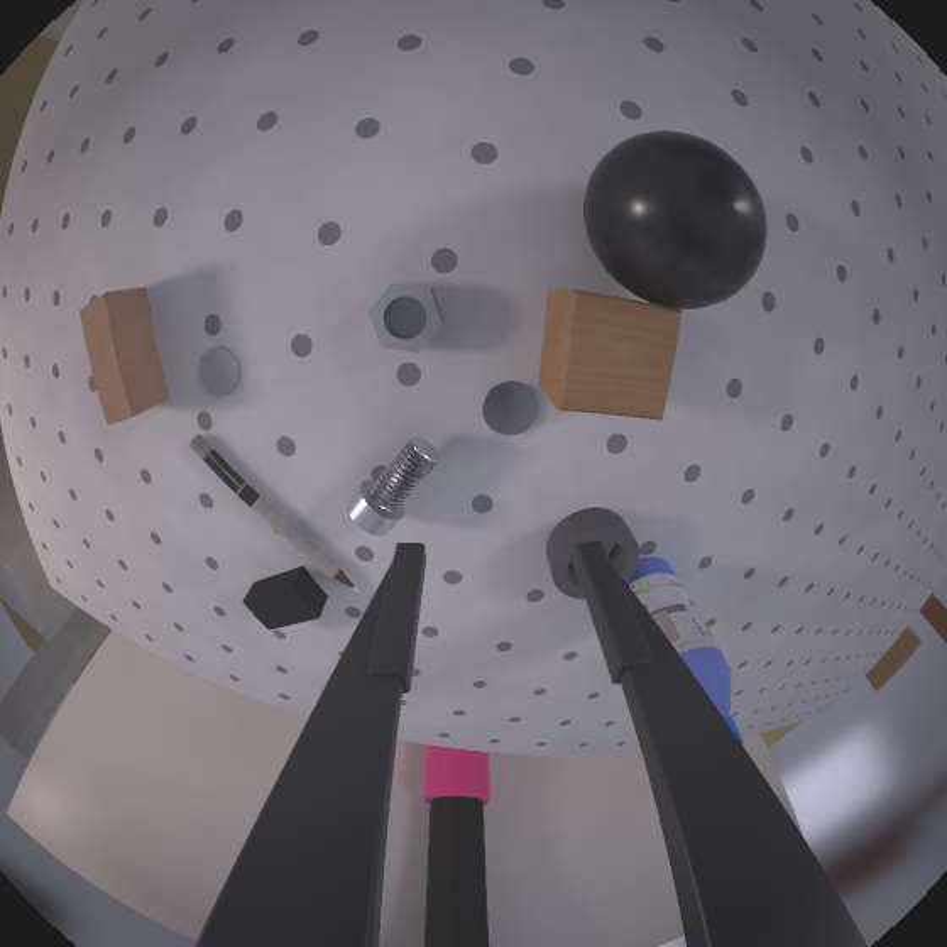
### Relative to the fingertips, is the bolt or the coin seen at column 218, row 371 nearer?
The bolt.

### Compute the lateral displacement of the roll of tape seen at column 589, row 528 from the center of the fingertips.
Right: 1.9 inches.

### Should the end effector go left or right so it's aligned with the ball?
Right.

